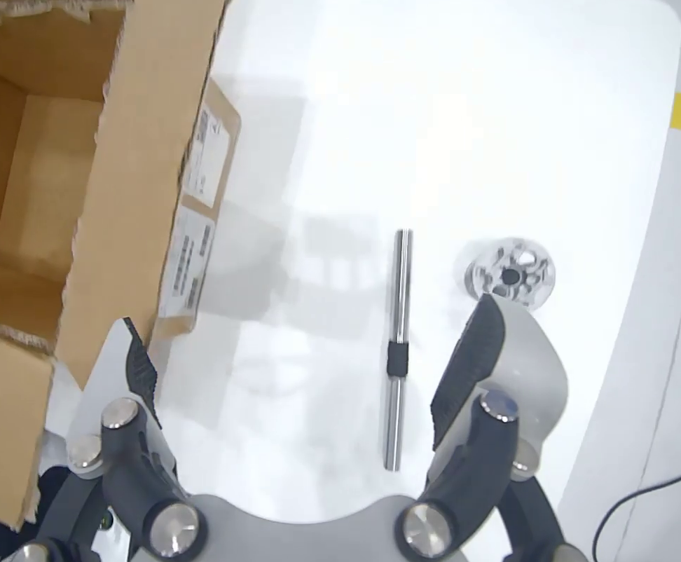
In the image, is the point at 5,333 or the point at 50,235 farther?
the point at 50,235

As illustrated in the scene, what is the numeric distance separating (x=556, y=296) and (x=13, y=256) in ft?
1.937

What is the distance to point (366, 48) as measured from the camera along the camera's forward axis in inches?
13.14

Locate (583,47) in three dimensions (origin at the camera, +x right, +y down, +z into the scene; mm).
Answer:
(225, -214, 307)

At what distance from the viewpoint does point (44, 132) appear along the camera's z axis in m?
0.367

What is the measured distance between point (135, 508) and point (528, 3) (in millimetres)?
453

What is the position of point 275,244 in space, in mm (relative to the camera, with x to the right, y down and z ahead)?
(-68, -34, 345)

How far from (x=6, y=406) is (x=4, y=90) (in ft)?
1.189

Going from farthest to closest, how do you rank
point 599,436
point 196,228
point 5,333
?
point 599,436
point 196,228
point 5,333

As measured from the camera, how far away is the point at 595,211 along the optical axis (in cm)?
30.7

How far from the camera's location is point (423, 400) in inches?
12.77

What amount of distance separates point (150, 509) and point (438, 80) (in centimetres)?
37.5

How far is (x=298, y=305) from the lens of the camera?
13.46 inches

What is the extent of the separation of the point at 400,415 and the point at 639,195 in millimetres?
290

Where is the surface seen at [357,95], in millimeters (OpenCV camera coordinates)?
(16, -182, 335)

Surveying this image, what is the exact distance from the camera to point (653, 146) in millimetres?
299

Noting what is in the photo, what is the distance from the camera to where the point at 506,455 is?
7.1 cm

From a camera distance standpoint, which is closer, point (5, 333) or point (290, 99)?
point (5, 333)

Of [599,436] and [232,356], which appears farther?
[599,436]

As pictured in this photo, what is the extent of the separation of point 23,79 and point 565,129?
0.554 meters

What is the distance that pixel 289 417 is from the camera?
1.120ft

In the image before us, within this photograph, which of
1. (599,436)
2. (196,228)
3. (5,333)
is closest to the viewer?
(5,333)

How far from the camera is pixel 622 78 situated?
30.2 cm
